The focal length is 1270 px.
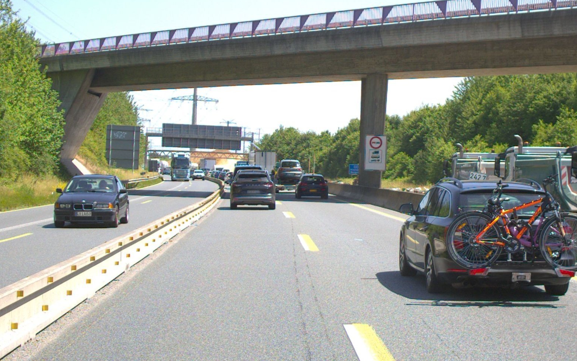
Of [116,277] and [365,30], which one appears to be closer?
[116,277]

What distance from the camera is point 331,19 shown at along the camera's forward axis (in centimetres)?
7213

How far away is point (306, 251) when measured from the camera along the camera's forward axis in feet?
79.1

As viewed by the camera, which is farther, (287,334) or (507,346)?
(287,334)

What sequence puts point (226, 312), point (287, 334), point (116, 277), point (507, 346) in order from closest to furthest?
point (507, 346) < point (287, 334) < point (226, 312) < point (116, 277)

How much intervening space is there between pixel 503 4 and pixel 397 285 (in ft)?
151

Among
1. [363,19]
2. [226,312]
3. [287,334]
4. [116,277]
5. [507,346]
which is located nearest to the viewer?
[507,346]

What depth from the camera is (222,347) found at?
11.0 meters

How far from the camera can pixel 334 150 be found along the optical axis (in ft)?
237

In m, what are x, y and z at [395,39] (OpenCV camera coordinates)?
(5.65, -7.44, 67.57)

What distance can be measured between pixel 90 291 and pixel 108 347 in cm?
372

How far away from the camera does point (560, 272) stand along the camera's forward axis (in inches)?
548

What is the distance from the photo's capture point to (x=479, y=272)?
14447 millimetres

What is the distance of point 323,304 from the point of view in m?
14.6

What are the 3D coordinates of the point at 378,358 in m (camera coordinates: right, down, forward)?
(0.73, 1.44, 10.40)

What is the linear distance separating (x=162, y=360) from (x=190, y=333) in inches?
68.3

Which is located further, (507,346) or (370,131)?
(370,131)

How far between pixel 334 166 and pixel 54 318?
60.4 meters

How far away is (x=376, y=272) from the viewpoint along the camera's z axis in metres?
19.4

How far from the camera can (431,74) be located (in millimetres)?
75386

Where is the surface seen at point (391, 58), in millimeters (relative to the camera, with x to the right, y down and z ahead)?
(5898, -6930, 72913)

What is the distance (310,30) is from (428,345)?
207ft

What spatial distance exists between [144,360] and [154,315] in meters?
3.31
